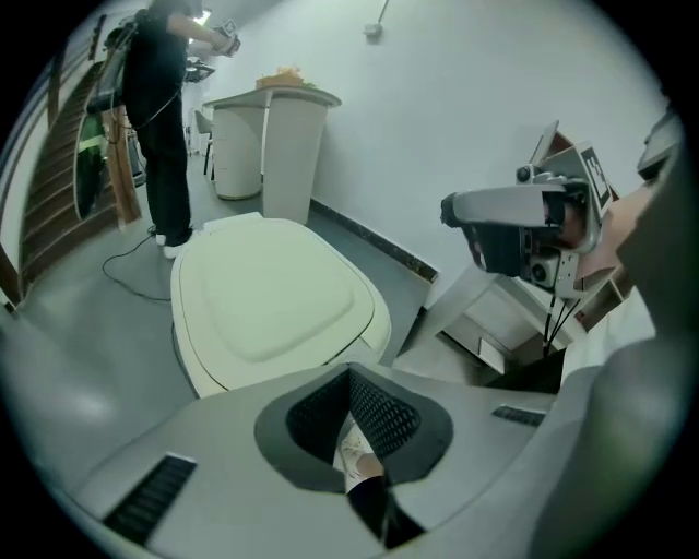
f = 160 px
Q: What distance is point column 211, row 198 from the camera at?
A: 113cm
Q: Is the lid at column 273, row 301 farther from the camera than point column 282, row 345, or is it the other way around?
A: The lid at column 273, row 301
Q: How distant is the white pedestal at column 277, row 152 from point column 210, row 193?
A: 111cm
Q: Check which of point column 210, row 193 and the white pedestal at column 277, row 152 is farther from the camera.
A: Point column 210, row 193
Q: Give me the range from the camera to point column 285, row 180.
A: 79cm
Q: Could you estimate how far point column 417, row 305 is from the camera?
A: 88cm
Q: 200cm — is point column 392, row 272 closer than that to the camera? Yes or no?
A: Yes
